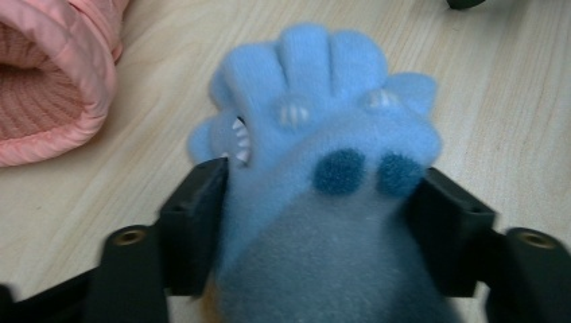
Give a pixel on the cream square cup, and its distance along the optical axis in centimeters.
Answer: not found
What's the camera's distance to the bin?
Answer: no bin in view
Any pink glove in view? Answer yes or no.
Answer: yes
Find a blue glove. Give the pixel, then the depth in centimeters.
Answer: column 322, row 135, 7.9 centimeters
